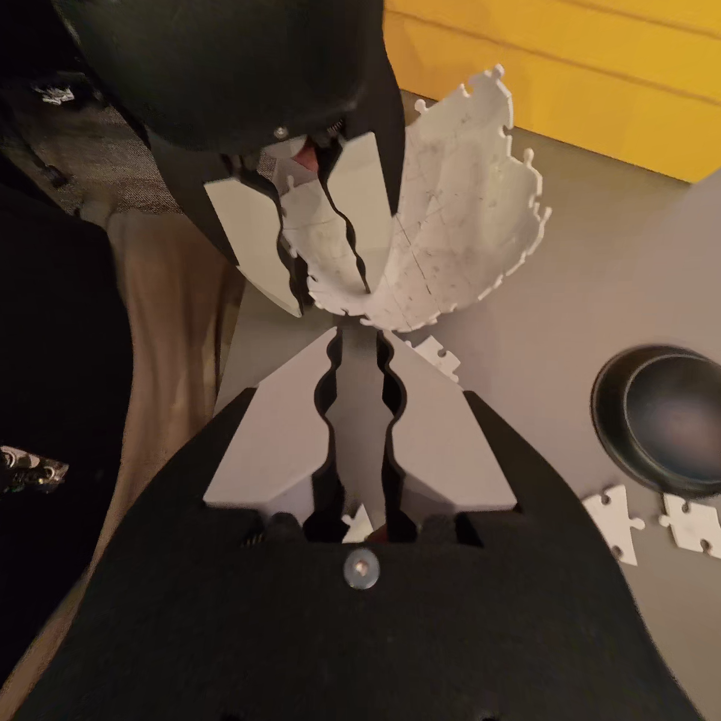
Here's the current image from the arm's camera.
Comparing how far the surface at [610, 681] and the surface at [278, 457] are from the camera, the nearer is the surface at [610, 681].
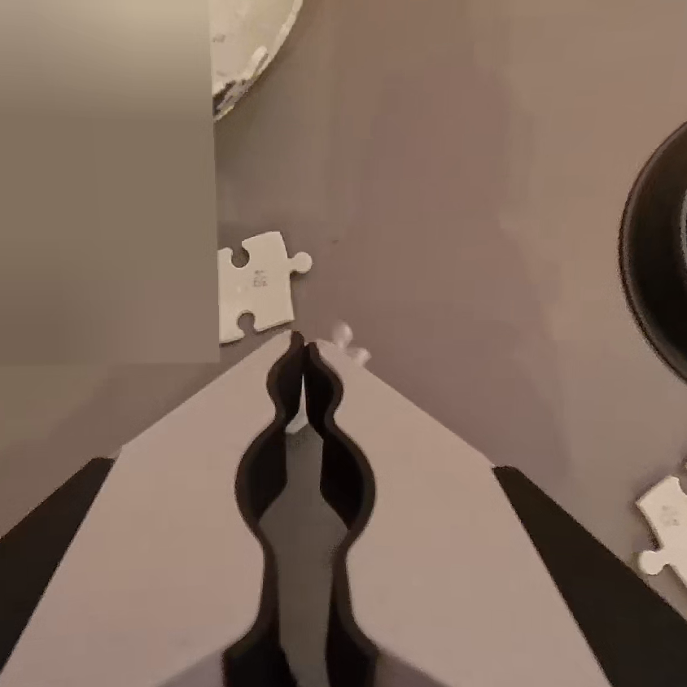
Comparing how far the surface at [64, 492] and the surface at [657, 413] are from the camera, the nearer is the surface at [64, 492].
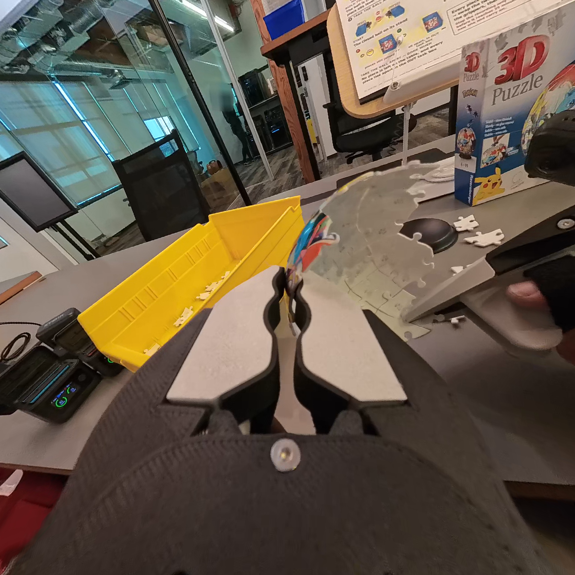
Comparing how far the surface at [434, 16] and the surface at [537, 530] are from the camera, the nearer is the surface at [537, 530].
